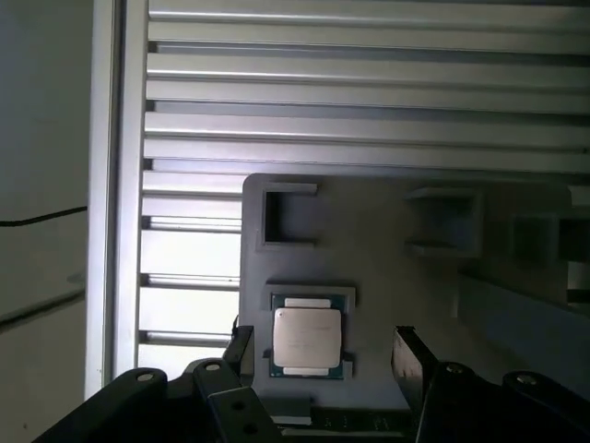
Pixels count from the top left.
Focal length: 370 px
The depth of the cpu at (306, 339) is 23 cm.
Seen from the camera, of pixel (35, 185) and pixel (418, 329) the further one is pixel (35, 185).
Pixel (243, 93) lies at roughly 25 cm from the camera.
